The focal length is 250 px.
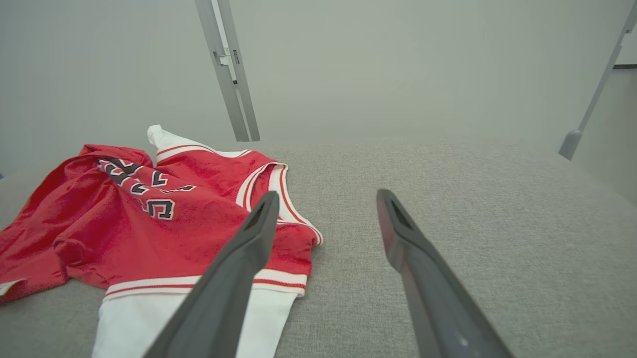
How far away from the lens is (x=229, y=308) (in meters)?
0.06

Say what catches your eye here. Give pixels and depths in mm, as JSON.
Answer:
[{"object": "garment", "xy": [150, 218], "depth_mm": 261}]

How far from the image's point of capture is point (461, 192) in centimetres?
28.6

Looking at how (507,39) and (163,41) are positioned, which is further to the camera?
(163,41)

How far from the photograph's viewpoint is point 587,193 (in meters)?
0.28

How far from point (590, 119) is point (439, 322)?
1.00 meters

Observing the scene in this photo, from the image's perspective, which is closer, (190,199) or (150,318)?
(150,318)

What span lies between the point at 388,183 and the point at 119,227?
12.43 inches

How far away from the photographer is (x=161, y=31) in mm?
634

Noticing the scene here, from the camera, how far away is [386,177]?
0.32 meters

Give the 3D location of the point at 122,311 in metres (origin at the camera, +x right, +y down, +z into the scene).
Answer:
(-0.146, 0.099, 0.179)

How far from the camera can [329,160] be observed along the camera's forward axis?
372mm

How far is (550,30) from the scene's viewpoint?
0.56 m

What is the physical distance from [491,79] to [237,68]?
0.69 metres

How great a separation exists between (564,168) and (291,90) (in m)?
0.61

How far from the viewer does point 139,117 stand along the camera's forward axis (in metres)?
0.77

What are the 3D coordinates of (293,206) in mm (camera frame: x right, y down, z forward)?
(-27, 32, 282)

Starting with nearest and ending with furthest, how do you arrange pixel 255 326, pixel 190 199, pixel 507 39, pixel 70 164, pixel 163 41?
pixel 255 326, pixel 190 199, pixel 70 164, pixel 507 39, pixel 163 41
